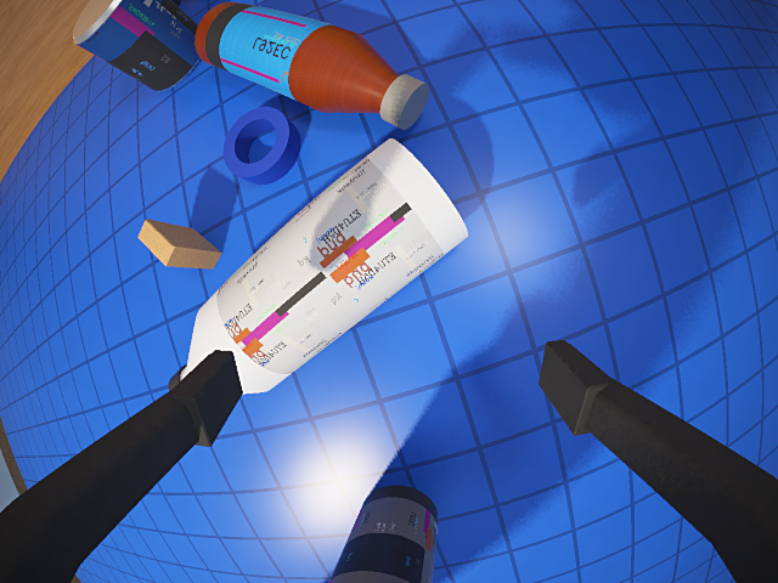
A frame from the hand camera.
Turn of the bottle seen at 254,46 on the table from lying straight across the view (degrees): 34
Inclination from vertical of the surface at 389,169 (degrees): 73
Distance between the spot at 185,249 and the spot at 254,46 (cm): 13.2
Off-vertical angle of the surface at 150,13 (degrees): 0
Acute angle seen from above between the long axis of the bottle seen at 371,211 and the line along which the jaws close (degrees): 36
